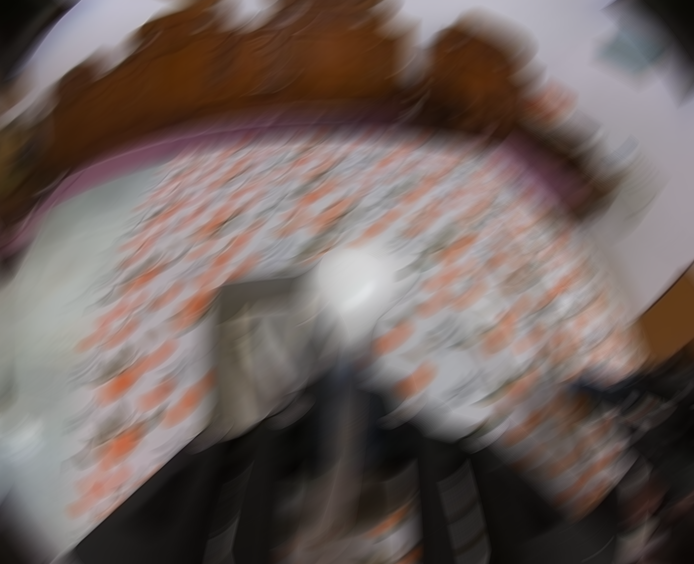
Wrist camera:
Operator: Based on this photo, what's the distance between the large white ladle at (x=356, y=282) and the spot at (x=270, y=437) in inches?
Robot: 3.1
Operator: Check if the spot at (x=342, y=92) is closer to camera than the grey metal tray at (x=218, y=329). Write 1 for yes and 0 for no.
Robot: 0
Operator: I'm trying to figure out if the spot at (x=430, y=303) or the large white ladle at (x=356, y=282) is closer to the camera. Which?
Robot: large white ladle at (x=356, y=282)
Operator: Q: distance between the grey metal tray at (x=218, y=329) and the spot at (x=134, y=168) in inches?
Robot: 37.6
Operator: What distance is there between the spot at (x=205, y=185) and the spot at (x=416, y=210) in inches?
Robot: 14.2
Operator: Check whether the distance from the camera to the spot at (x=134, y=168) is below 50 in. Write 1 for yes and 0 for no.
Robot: 1
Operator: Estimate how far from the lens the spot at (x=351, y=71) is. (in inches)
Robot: 34.0
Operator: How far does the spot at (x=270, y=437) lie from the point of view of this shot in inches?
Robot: 2.7
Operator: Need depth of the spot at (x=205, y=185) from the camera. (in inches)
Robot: 15.5
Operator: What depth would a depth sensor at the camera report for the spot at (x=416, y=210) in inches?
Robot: 15.2
